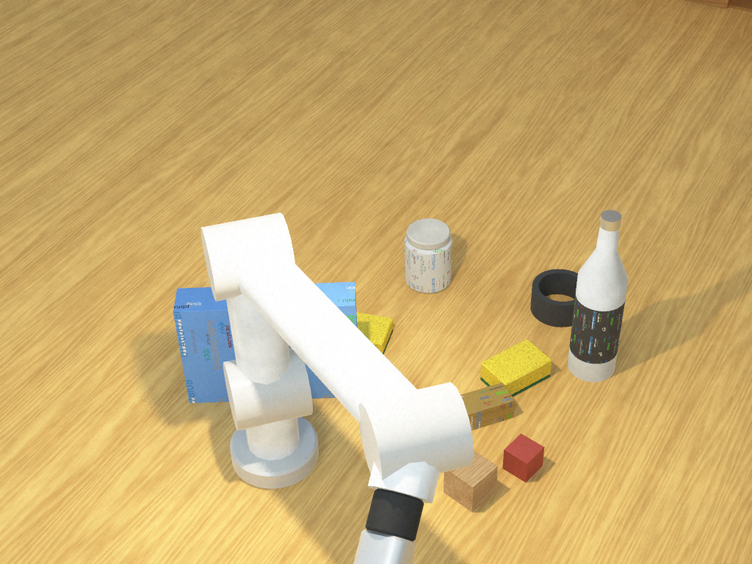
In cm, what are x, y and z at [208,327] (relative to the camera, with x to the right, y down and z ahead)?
(-25.0, 6.8, 170.6)

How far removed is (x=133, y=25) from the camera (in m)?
2.825

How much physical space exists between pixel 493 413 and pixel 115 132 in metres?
1.139

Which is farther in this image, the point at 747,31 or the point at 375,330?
the point at 747,31

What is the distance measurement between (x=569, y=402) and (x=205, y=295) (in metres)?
0.589

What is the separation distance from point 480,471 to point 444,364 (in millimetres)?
284

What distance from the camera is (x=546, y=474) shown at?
1678 millimetres

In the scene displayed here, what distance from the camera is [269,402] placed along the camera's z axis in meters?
1.579

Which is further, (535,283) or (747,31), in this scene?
(747,31)

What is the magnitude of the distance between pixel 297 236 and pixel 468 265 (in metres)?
0.330

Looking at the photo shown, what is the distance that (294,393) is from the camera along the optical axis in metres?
1.584

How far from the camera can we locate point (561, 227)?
2.144 metres

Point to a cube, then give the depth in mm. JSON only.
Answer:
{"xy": [471, 482], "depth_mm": 1599}

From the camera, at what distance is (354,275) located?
6.719ft

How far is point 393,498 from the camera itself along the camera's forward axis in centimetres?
126.4

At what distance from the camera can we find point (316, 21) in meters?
2.819

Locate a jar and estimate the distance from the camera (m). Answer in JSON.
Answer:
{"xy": [428, 255], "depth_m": 1.943}

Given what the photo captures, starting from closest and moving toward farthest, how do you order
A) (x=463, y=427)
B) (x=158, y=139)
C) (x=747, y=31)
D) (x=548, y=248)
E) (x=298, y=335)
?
(x=463, y=427), (x=298, y=335), (x=548, y=248), (x=158, y=139), (x=747, y=31)

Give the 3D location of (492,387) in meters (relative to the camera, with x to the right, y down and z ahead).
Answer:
(0.180, 0.163, 1.766)
